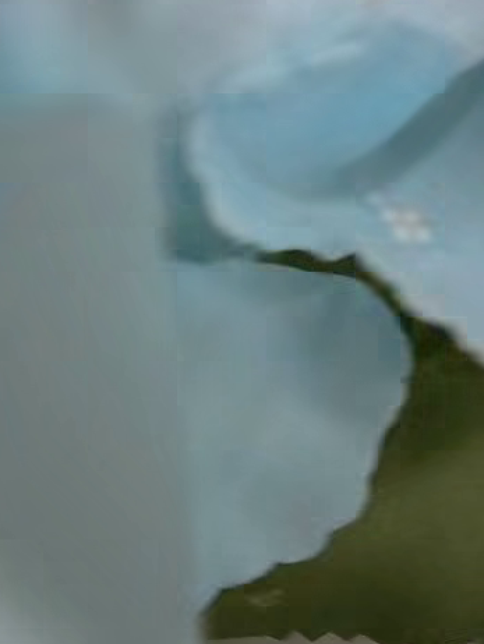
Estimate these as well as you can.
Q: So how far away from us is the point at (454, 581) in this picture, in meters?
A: 0.085 meters
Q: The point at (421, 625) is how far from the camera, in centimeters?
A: 8.8 centimeters
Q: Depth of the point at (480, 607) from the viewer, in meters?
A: 0.085 meters
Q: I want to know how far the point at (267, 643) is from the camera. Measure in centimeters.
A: 10.4 centimeters
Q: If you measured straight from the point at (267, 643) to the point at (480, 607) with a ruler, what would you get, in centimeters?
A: 4.2 centimeters
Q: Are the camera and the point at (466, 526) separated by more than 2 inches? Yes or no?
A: yes
